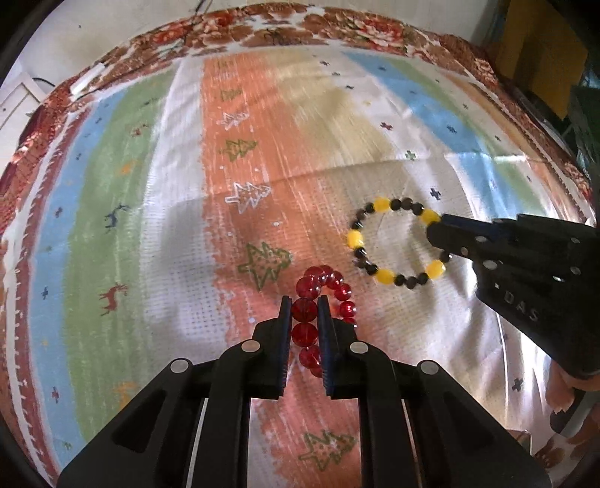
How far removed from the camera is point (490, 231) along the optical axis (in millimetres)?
105

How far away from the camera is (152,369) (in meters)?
0.125

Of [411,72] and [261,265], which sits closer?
[261,265]

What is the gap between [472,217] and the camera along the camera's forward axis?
209 mm

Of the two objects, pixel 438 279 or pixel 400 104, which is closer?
pixel 438 279

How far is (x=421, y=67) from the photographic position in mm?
446

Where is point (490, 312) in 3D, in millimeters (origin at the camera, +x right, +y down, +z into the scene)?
(184, 64, 166)

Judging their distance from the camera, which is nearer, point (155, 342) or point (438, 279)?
point (155, 342)

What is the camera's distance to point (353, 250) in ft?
0.606

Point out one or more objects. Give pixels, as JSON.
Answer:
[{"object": "red bead bracelet", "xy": [305, 310]}]

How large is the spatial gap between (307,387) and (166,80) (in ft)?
1.724

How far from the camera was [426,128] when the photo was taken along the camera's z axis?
0.275 meters

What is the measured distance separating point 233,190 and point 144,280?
11.2 cm

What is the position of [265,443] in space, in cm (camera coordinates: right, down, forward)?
(-2.7, 13.4, 11.4)

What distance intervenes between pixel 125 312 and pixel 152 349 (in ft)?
0.129

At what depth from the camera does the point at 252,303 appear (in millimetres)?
160

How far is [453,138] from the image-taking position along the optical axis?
0.273 m

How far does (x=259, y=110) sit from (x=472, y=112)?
1.596ft
